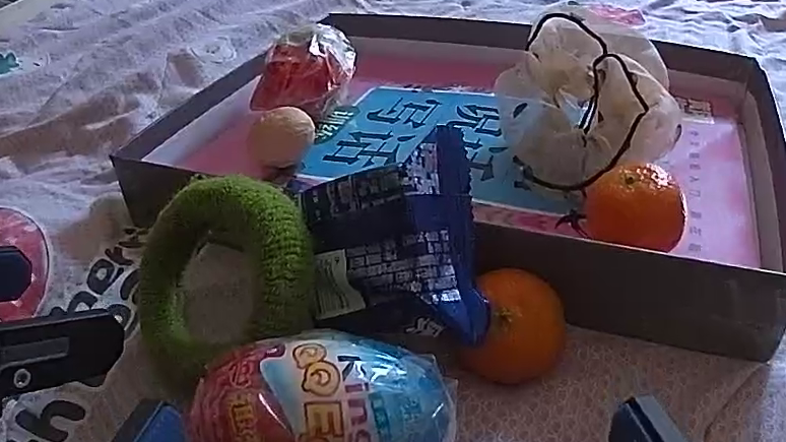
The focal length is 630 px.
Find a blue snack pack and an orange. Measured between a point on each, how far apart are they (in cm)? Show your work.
Blue snack pack: at (394, 234), depth: about 18.9 cm
Orange: at (523, 339), depth: about 19.3 cm
Difference across the image: about 5.3 cm
Depth difference = 19.3 - 18.9 = 0.4 cm
Straight-line distance = sqrt(difference across the image^2 + depth difference^2) = sqrt(5.3^2 + 0.4^2) = 5.3 cm
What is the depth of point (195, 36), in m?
0.471
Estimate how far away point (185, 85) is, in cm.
41.8
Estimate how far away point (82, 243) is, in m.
0.272
